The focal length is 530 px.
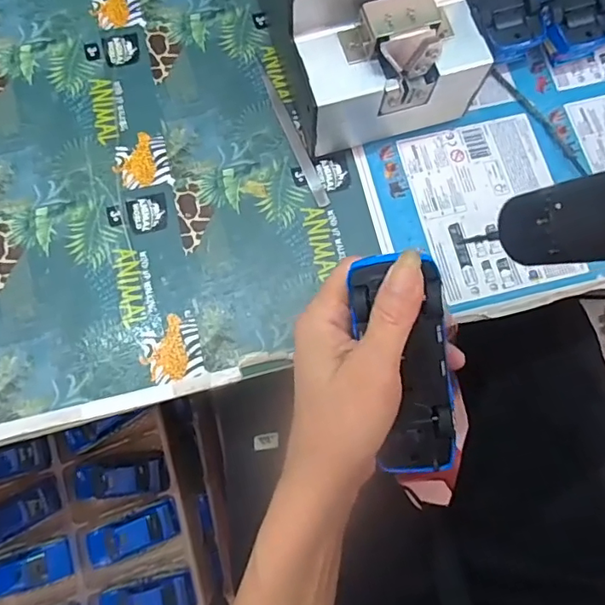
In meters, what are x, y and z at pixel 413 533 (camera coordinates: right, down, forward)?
(0.095, 0.192, 0.481)

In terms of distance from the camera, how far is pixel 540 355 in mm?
550

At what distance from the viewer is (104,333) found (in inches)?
14.79

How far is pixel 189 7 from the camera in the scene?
16.34 inches

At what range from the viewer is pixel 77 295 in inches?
14.91

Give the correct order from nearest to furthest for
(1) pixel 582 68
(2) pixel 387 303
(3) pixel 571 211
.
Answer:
(3) pixel 571 211 < (2) pixel 387 303 < (1) pixel 582 68

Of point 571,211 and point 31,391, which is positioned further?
point 31,391

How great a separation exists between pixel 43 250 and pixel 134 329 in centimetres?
9.1

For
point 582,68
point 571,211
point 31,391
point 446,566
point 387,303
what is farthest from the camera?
point 446,566

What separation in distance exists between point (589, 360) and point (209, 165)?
1.429 ft

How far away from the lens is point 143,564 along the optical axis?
774mm

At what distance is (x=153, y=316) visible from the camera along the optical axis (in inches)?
14.77

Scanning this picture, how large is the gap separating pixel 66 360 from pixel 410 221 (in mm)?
263

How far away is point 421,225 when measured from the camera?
38.8cm

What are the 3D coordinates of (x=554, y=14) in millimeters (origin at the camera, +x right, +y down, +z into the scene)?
(193, -221, 374)

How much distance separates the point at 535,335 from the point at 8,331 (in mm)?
480

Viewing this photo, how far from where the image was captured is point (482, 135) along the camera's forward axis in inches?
15.74

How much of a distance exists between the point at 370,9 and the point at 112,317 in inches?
10.61

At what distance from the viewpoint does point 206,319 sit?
14.81 inches

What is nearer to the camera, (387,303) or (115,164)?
(387,303)

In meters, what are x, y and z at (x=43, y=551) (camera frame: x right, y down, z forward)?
(-0.363, 0.340, 0.796)

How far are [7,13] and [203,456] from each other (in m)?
0.625

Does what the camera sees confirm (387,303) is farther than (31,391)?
No
